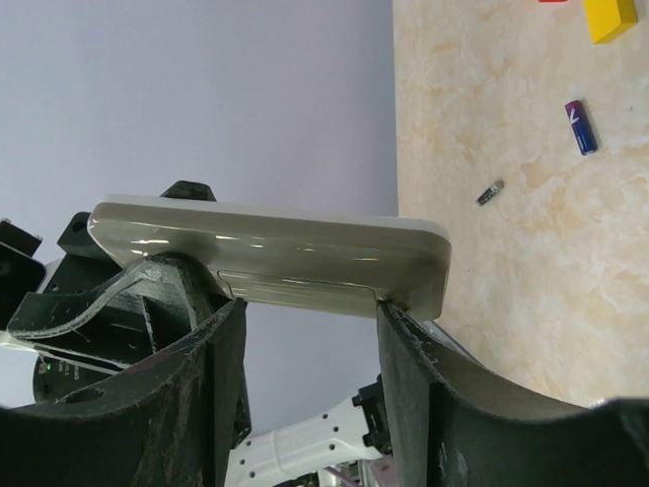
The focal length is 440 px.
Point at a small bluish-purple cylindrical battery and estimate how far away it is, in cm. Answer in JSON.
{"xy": [577, 119], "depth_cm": 33.6}
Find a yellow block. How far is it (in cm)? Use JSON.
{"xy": [617, 22], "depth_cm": 28.7}
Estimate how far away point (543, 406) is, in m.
0.07
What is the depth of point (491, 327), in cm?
50.9
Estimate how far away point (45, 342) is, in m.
0.20
